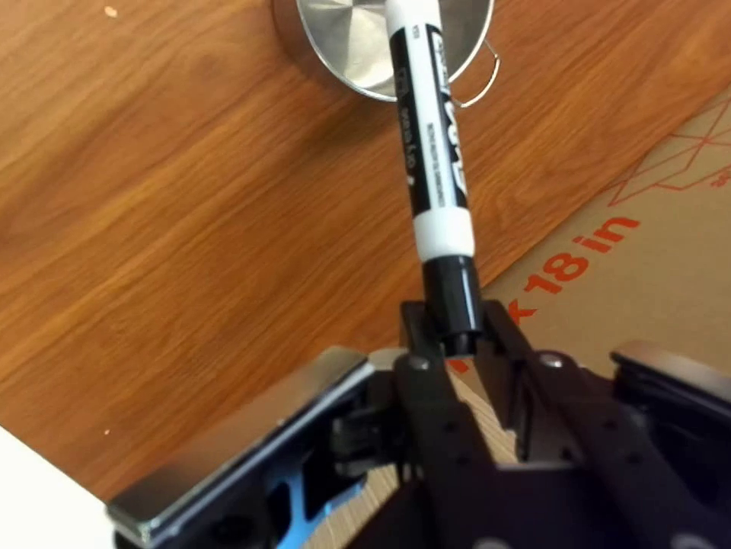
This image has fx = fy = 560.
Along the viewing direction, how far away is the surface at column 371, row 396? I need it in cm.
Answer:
Its depth is about 12.5 centimetres.
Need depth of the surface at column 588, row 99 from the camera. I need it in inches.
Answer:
The depth is 14.6 inches.
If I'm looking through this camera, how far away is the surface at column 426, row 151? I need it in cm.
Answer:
16.7 centimetres from the camera.
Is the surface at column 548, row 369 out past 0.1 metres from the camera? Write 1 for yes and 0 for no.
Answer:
1
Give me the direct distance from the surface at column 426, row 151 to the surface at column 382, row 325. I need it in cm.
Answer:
Estimated: 21.1 centimetres.
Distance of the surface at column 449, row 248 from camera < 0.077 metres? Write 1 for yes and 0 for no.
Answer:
0
